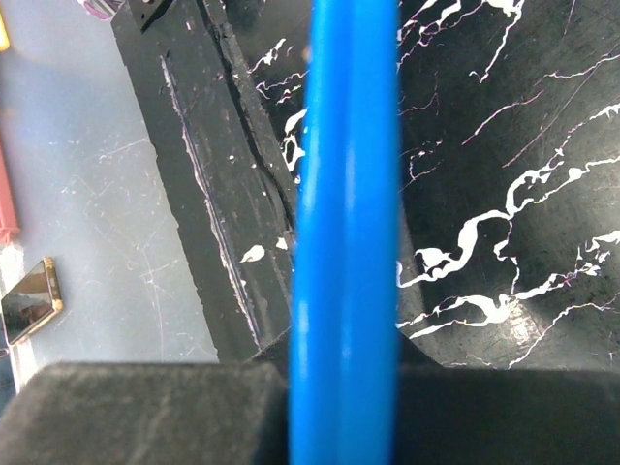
In this photo, of the spot at pixel [440, 140] and the spot at pixel [107, 210], the one closer to the camera is the spot at pixel [440, 140].
Judging by eye, the spot at pixel [166, 161] is 44 centimeters from the camera.
Depth comparison of the spot at pixel [12, 304] and the spot at pixel [566, 319]: the farther is the spot at pixel [12, 304].
In the depth comparison of the spot at pixel [484, 360] and the spot at pixel [280, 152], the closer one is the spot at pixel [484, 360].
